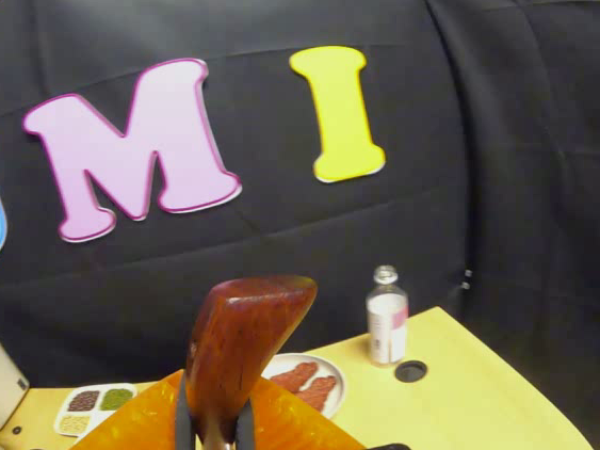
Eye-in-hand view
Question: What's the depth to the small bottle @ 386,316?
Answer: Approx. 49.3 cm

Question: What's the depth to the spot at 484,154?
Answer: Approx. 76.6 cm

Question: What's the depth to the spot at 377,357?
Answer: Approx. 52.9 cm

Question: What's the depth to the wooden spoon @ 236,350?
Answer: Approx. 8.4 cm

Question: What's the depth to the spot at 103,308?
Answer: Approx. 55.7 cm

